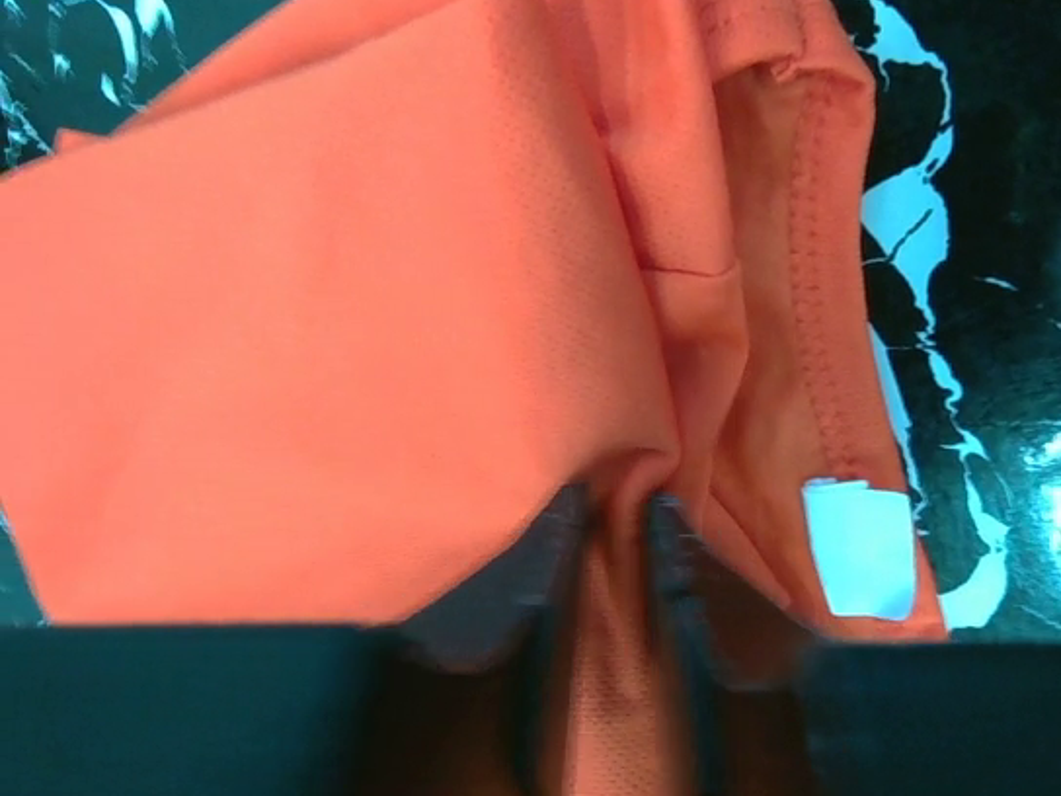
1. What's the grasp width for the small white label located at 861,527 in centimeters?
Just about 1.8 cm.
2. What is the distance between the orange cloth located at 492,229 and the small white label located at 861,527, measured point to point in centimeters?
About 8.3 cm apart.
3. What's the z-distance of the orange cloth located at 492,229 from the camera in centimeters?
The depth is 12.0 cm.
